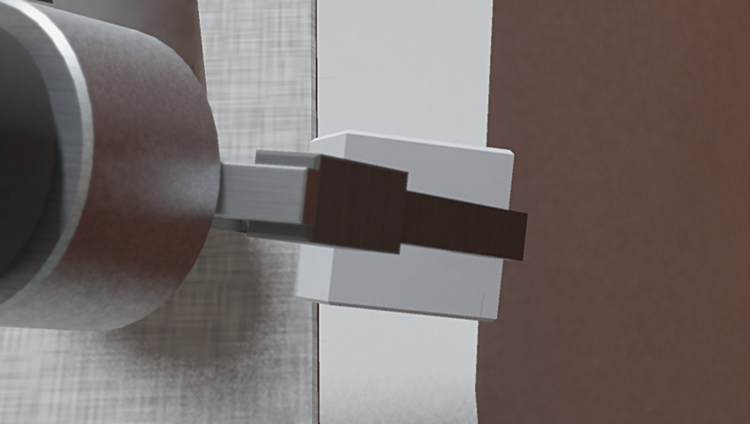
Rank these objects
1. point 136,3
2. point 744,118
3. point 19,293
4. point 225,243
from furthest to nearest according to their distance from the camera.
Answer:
point 225,243
point 136,3
point 744,118
point 19,293

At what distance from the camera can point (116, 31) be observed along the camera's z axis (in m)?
0.401

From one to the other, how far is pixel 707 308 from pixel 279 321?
0.757 ft

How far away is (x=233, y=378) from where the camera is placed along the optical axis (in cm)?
67.7

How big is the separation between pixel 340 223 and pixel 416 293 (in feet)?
0.343

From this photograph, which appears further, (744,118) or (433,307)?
(433,307)

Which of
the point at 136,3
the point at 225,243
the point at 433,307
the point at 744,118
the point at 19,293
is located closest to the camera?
the point at 19,293

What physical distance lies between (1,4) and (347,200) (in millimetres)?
87

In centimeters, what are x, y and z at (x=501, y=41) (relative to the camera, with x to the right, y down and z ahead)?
(8.2, -11.1, 117.7)

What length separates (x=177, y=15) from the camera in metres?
0.669

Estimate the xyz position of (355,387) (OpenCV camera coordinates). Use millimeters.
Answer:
(-16, 149, 1545)

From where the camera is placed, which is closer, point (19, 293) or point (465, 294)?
point (19, 293)

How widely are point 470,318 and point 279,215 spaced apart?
13.0cm

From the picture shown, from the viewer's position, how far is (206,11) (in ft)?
2.709

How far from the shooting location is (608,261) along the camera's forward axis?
2.307 feet

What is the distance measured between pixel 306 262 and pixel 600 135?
21.3 cm

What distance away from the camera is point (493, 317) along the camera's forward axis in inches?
20.22

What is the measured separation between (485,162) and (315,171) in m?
0.127

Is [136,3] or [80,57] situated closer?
[80,57]

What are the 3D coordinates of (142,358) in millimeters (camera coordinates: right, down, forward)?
(-88, 55, 685)

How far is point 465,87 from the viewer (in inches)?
71.12

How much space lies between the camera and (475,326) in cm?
159.0

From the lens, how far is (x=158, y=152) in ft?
1.265
